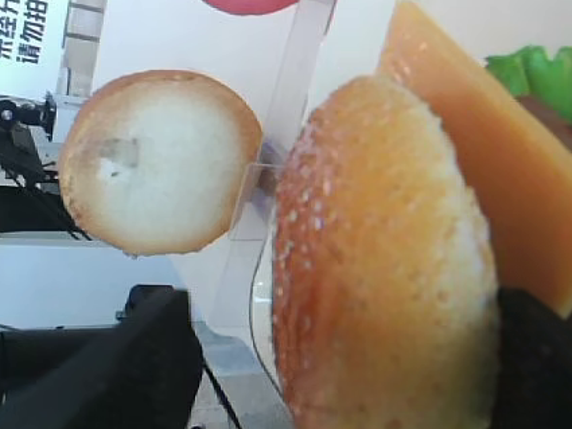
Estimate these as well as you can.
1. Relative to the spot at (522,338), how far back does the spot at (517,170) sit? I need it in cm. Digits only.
3.1
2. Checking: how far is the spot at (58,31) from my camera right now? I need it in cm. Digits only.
277.1
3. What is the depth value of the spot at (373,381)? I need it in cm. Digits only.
10.5
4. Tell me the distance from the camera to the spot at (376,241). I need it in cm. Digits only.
10.6
